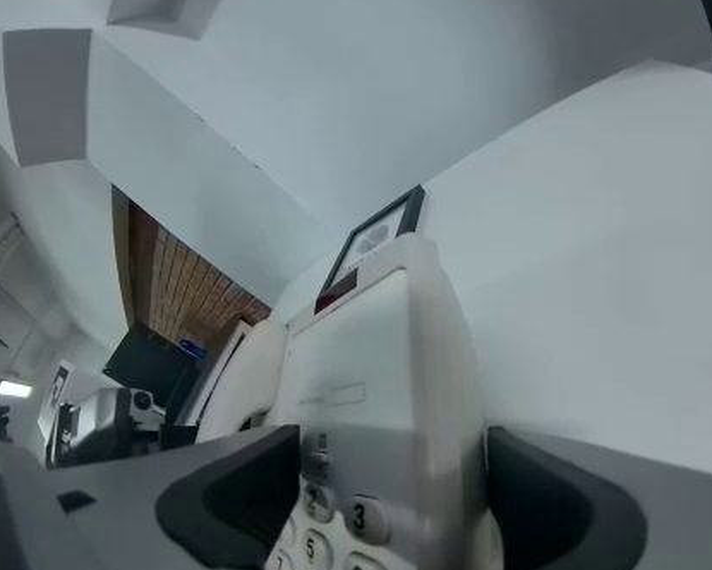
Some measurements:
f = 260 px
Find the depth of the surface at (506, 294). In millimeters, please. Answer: Somewhere near 152 mm.
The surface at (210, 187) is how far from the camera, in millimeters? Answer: I'd say 502 mm.
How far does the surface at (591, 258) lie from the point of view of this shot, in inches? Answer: About 4.7 in from the camera.
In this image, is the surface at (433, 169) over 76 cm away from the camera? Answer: no
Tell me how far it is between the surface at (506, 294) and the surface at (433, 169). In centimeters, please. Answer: Around 29.5 cm, point to point.
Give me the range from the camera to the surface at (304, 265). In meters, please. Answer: I'd say 0.594 m.
